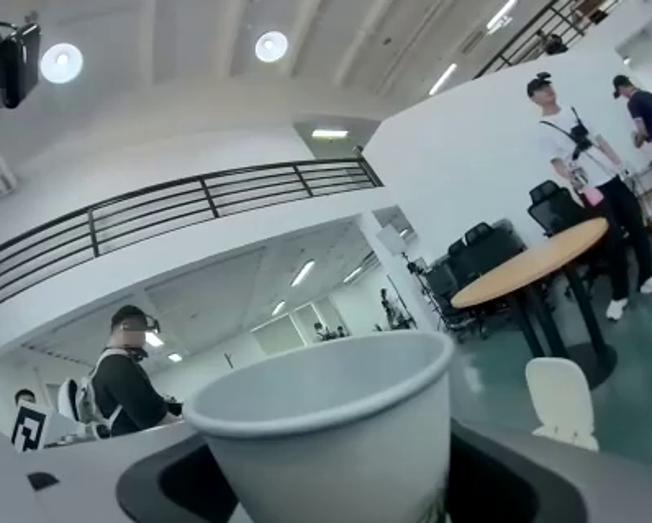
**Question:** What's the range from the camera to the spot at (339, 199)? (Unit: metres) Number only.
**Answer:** 3.76

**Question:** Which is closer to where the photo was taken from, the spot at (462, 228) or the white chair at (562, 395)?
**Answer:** white chair at (562, 395)

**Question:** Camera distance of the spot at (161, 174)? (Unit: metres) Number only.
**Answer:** 3.05

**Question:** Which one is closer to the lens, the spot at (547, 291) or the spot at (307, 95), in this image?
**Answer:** spot at (547, 291)

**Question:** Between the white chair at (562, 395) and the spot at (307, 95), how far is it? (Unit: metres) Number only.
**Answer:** 5.87

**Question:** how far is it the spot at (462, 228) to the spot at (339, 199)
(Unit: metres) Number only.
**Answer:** 1.87

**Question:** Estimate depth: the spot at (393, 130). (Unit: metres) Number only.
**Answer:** 3.87

